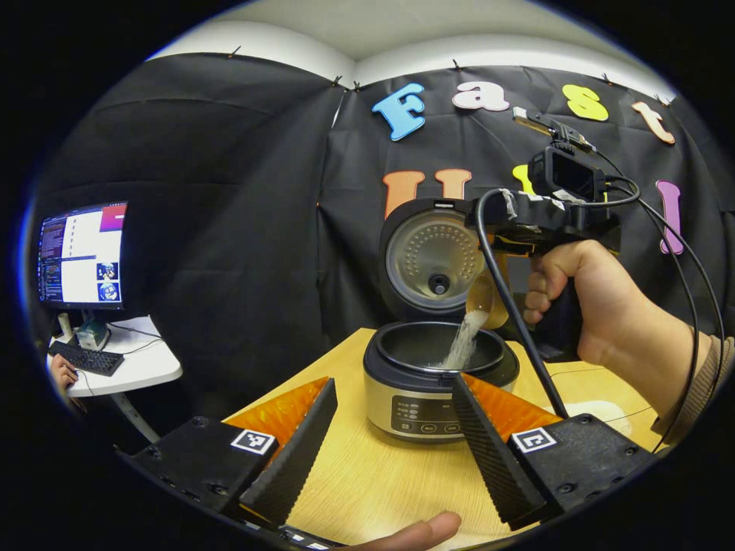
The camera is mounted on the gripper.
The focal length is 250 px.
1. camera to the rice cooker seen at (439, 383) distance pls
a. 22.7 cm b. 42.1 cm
a
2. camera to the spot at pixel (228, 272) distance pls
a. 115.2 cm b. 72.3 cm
b
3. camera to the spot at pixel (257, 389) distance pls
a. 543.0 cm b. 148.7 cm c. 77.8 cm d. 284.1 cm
c
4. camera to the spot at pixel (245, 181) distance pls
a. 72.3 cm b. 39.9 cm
a
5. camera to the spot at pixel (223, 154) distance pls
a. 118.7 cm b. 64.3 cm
b
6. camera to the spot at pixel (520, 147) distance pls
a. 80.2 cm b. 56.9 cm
b
